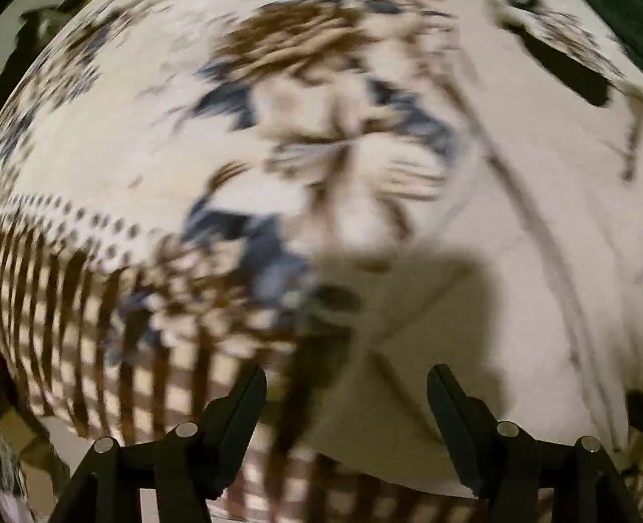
So how far away from us is pixel column 434, row 222 in this picture in meters? Number only. 0.169
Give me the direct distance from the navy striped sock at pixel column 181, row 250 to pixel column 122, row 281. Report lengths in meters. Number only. Not in the image.
How far from pixel column 317, row 344 is the flower-and-check patterned cloth at pixel column 168, row 188 in meters? Number only. 0.141
